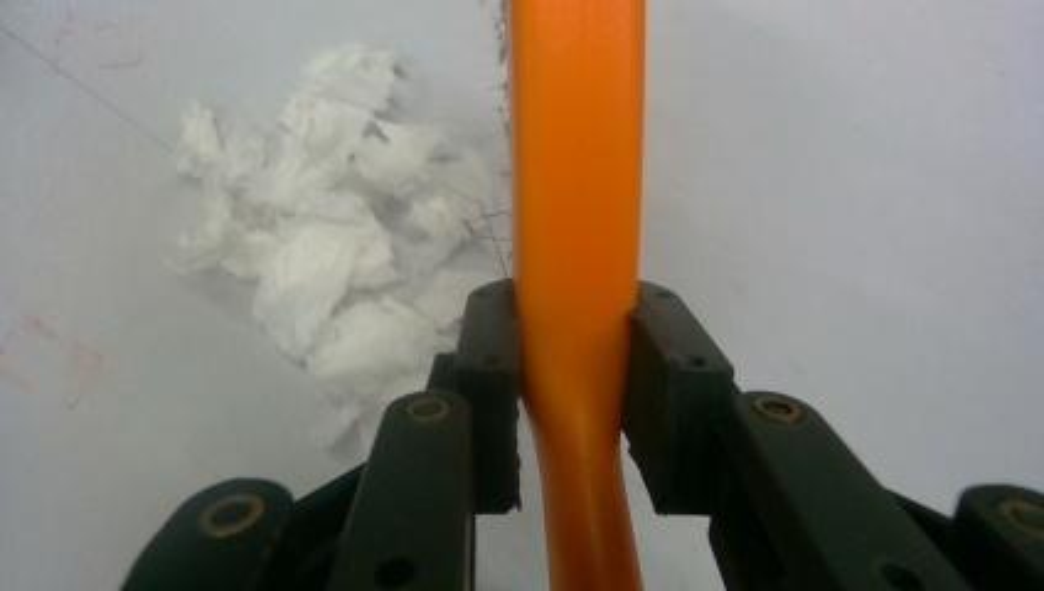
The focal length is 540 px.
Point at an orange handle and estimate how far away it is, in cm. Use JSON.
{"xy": [577, 38], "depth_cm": 8.1}
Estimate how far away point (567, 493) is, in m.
0.094
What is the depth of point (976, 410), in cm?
19.8
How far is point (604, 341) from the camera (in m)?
0.092
